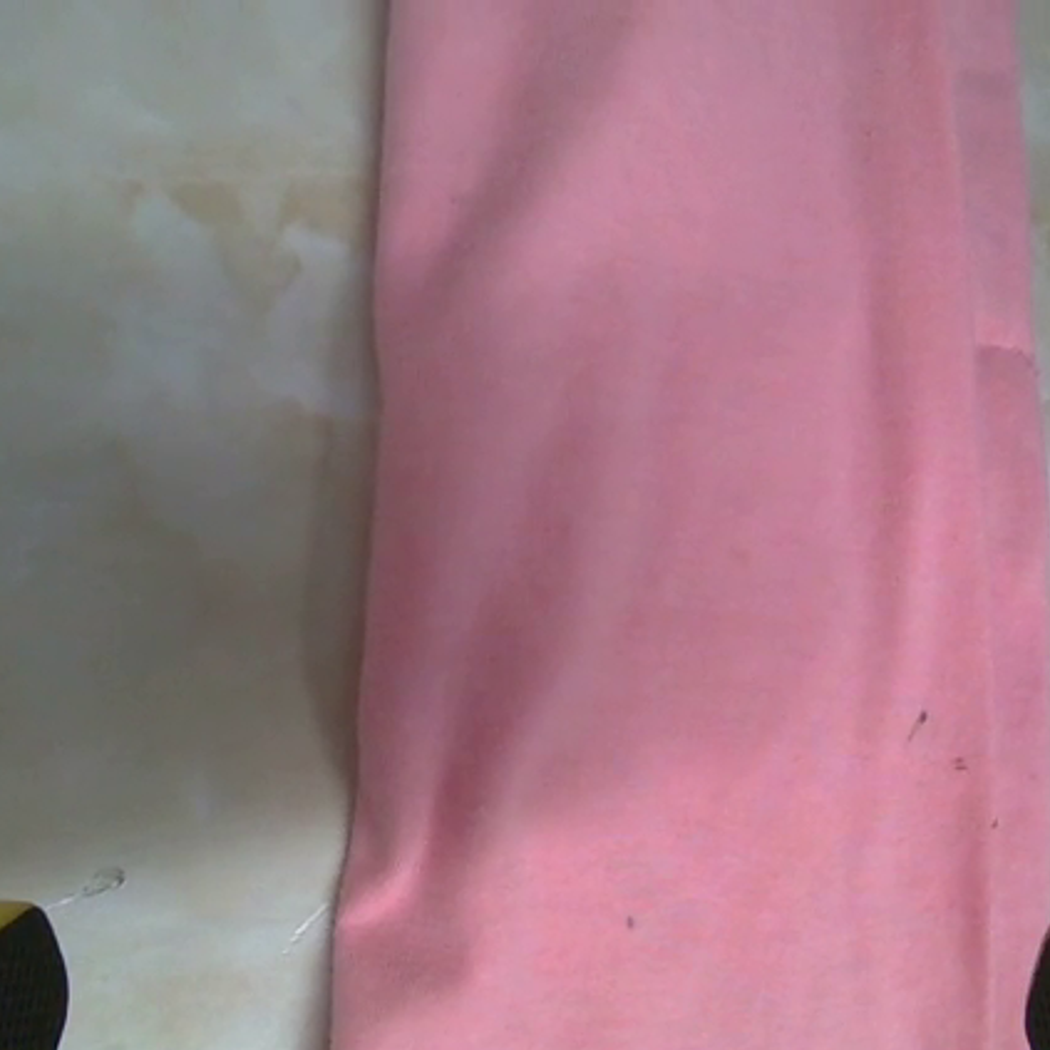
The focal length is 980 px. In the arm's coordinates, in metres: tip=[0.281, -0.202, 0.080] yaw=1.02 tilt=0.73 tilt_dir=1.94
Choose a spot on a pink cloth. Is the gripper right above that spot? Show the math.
Pink cloth: pixel (693, 907)
Going straight down, the gripper lands at: (339, 862)
Offset right in the picture ≈ 0.067 m
Offset up in the picture ≈ -0.013 m
Picture right, in the arm's axes = (cos(yaw), sin(yaw)) = (cos(1.02), sin(1.02)) = (0.523, 0.852)
Picture up, in the arm's axes = (-sin(yaw), cos(yaw)) = (-0.852, 0.523)
Move = offset right * picture right + offset up * picture up = 0.067 * (0.523, 0.852) + (-0.013) * (-0.852, 0.523) = (0.046, 0.050) m
New position = tip + move = (0.281, -0.202) + (0.046, 0.050) = (0.327, -0.152) m
Length of the move = sqrt(0.046^2 + 0.050^2) = 0.068 m
Lined up (within 0.02 m)? 0.068 >= 0.02, so no
